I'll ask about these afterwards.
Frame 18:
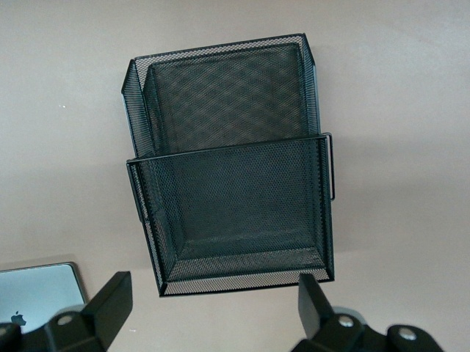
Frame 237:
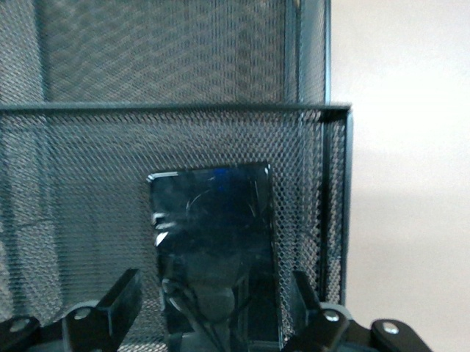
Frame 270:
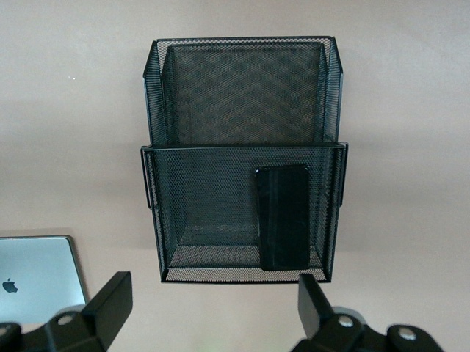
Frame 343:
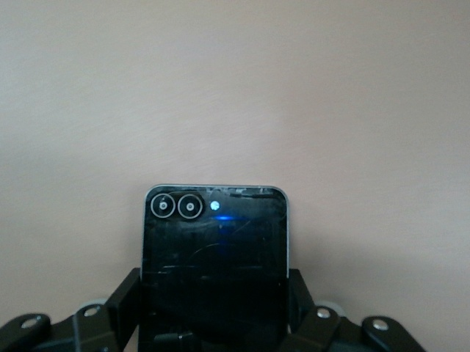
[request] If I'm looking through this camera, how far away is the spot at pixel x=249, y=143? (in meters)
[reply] Its depth is about 0.161 metres.
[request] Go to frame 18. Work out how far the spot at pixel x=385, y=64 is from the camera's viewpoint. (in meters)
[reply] Estimated at 0.454 metres.
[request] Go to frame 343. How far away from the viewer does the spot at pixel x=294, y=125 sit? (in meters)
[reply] 0.161 metres or so.
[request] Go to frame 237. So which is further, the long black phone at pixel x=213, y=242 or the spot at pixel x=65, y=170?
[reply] The more distant is the spot at pixel x=65, y=170.
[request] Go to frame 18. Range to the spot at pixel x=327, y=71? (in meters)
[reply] 0.461 metres, roughly.
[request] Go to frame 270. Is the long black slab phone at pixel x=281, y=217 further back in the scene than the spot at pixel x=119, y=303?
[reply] yes
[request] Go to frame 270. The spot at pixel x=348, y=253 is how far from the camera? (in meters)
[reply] I'd say 0.560 metres.
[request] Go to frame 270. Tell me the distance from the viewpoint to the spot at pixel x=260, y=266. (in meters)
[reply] 0.423 metres, roughly.
